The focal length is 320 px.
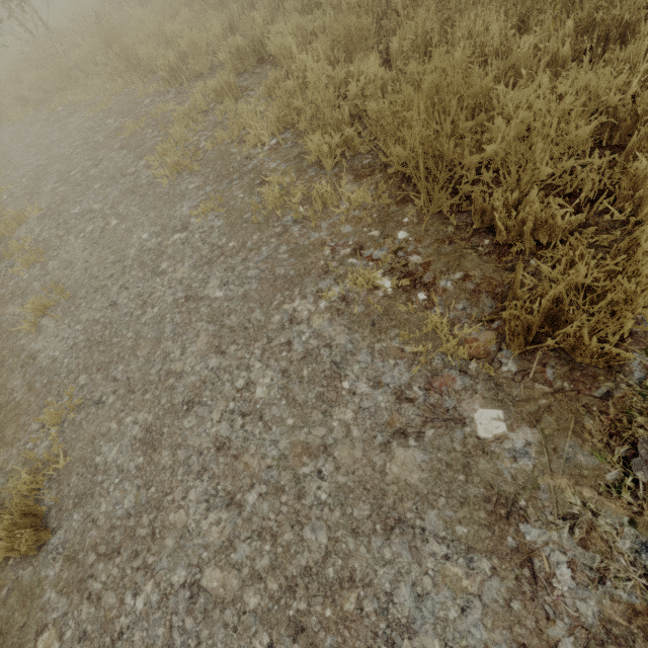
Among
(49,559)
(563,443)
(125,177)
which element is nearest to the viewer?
(563,443)

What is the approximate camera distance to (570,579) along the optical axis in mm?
1240

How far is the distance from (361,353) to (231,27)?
785 centimetres

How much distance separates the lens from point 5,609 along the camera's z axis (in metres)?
1.81

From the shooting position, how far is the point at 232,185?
3.54m

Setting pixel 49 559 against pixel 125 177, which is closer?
pixel 49 559

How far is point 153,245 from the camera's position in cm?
337

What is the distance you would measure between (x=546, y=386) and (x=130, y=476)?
2442 millimetres

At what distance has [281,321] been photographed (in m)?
2.33

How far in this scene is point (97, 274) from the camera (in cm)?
338

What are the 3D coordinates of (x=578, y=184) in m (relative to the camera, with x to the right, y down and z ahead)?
(1.69, -0.92, 2.15)

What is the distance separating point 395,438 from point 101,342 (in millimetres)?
2570

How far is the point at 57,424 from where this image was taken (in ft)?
7.98

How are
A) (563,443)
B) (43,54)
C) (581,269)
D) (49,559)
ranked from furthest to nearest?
(43,54), (49,559), (563,443), (581,269)

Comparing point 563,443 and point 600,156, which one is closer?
point 563,443

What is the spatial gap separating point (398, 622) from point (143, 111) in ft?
25.1

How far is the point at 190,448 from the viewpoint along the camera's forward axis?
2.01m

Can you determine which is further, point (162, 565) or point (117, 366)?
point (117, 366)

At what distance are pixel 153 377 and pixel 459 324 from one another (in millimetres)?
2150

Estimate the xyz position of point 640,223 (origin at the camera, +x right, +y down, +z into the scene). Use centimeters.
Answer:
(188, -60, 192)

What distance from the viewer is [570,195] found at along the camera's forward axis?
2174 millimetres

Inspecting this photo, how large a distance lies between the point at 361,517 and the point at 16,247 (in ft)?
17.4

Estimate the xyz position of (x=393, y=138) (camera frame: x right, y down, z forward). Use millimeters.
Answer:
(558, -1495, 2607)
